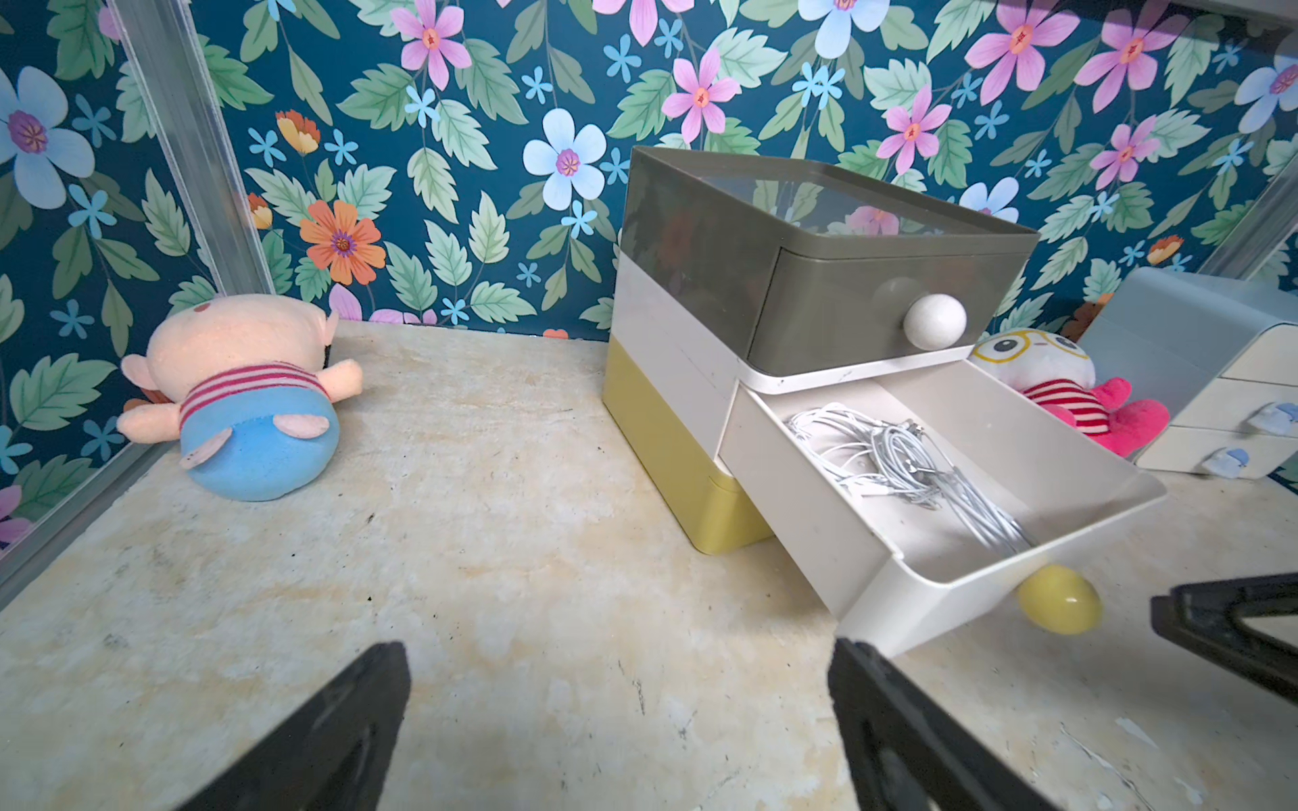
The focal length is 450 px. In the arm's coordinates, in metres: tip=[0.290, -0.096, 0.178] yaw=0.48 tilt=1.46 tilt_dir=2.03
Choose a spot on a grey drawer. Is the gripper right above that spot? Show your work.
Grey drawer: at (829, 301)
Where the gripper would land: below the image
Offset right in the image ≈ 0.098 m
Offset up in the image ≈ 0.163 m
Image right, in the arm's axes = (cos(yaw), sin(yaw)) = (cos(0.48), sin(0.48)) = (0.887, 0.462)
Image up, in the arm's axes = (-sin(yaw), cos(yaw)) = (-0.462, 0.887)
Move = offset right × image right + offset up × image up = 0.098 × (0.887, 0.462) + 0.163 × (-0.462, 0.887) = (0.012, 0.190) m
Goal = tip + move = (0.290, -0.096) + (0.012, 0.190) = (0.302, 0.094) m
Length of the move = √(0.012² + 0.190²) = 0.190 m
Lined up (within 0.02 m)? 0.190 ≥ 0.02, so no
